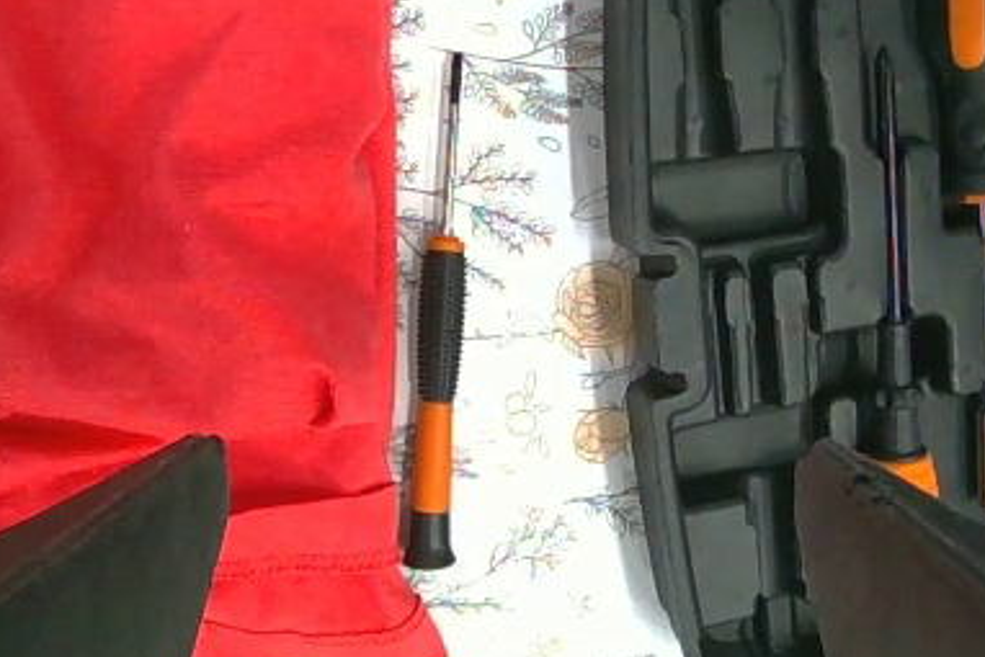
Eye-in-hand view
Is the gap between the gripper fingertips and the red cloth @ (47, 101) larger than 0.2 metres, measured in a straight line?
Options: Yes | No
No
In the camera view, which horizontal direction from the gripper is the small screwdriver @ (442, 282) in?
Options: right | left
left
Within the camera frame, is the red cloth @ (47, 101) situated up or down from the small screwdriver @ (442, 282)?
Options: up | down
up
